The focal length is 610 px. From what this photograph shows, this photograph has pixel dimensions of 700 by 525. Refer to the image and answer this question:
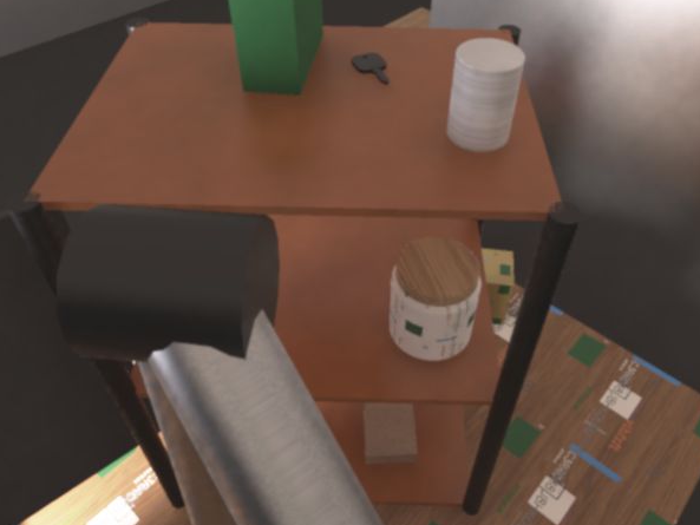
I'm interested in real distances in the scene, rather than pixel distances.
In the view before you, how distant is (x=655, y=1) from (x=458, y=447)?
0.671 m

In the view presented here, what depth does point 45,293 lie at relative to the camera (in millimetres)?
504

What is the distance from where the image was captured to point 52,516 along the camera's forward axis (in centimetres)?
73.5

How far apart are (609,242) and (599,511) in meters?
0.551

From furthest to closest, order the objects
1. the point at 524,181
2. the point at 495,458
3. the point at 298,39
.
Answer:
the point at 495,458
the point at 298,39
the point at 524,181

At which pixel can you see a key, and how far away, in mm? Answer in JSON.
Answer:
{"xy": [371, 65], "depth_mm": 506}

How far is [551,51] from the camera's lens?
98.6 cm

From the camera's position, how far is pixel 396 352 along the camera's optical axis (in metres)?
0.593

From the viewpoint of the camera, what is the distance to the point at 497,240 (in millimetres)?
1329

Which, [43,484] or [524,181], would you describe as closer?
[524,181]

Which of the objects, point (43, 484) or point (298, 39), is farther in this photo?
point (43, 484)

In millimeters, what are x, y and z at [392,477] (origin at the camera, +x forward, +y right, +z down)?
(749, 52, 262)

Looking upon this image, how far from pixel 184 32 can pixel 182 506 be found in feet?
1.747

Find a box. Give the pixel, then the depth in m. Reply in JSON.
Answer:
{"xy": [276, 11], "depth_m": 0.432}

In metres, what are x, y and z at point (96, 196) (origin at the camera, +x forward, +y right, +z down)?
(0.400, -0.165, -0.043)

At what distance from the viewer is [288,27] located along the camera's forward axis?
1.443 feet

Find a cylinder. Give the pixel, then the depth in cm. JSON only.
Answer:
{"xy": [484, 93], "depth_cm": 39.4}

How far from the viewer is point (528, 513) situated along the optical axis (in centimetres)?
72.3

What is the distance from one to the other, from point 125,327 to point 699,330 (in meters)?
1.109

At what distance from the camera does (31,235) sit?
1.331 ft
